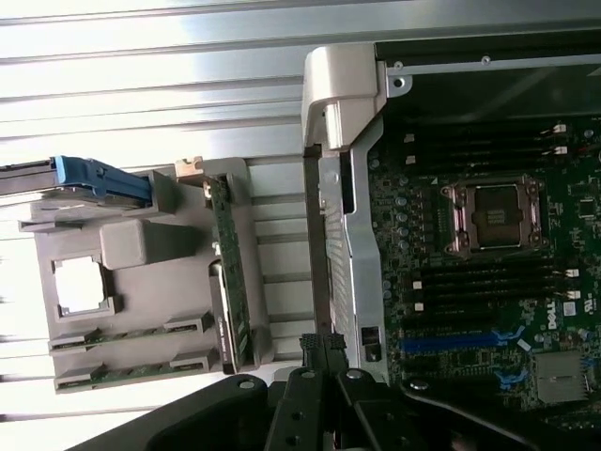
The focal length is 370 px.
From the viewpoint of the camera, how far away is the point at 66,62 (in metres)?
0.372

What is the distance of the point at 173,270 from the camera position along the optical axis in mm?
362

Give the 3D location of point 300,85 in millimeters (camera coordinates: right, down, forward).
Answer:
(2, -147, 373)

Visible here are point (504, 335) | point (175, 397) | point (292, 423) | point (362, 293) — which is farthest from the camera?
point (175, 397)

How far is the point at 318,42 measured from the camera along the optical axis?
37.2 cm

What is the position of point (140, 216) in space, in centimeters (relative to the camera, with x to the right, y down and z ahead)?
(-14.8, -1.3, 34.4)

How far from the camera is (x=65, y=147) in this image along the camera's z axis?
371 millimetres

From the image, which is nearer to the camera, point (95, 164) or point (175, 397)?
point (95, 164)

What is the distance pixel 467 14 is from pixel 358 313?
337mm

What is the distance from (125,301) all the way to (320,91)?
0.921 feet

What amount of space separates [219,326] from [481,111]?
29.2 centimetres

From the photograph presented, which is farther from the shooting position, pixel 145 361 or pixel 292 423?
pixel 145 361

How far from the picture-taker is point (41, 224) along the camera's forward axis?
326 mm

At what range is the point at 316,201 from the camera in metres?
0.352

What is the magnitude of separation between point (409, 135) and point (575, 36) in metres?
0.141

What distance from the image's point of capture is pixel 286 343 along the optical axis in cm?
37.0

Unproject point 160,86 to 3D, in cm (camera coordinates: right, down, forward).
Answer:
(-14.1, -14.5, 37.2)

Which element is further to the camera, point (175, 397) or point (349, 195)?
point (175, 397)

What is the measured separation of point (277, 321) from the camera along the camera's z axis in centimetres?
37.1

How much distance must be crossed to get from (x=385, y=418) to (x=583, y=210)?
37.9 centimetres

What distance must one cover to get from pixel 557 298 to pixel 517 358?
2.74 inches

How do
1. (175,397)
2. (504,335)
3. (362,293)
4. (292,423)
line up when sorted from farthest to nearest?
(175,397), (504,335), (362,293), (292,423)

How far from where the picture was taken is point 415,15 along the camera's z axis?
0.368 metres
